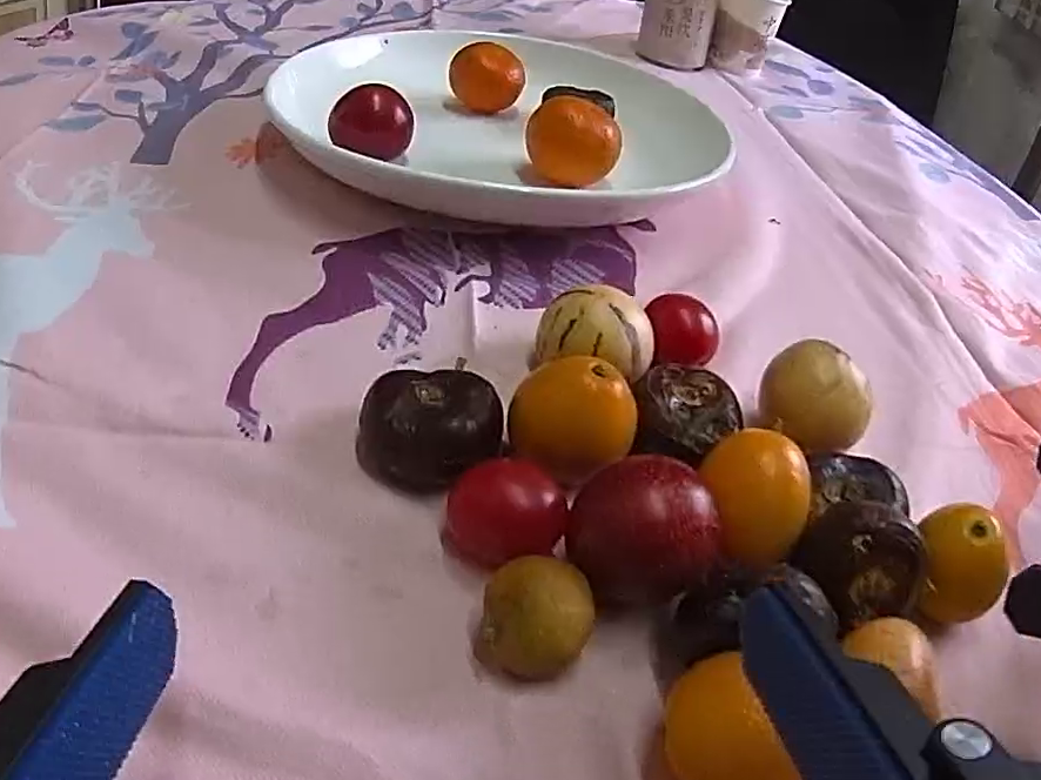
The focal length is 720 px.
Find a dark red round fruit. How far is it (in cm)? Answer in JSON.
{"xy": [509, 506], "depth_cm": 17.9}
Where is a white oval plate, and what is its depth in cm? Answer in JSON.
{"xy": [691, 146], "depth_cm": 37.7}
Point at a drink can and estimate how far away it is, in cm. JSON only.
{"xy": [678, 7], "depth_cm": 53.7}
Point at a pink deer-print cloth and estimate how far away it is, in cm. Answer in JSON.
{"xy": [78, 336], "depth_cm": 24.0}
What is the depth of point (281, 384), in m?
0.236
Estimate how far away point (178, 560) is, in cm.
18.1
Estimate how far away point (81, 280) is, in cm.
26.6
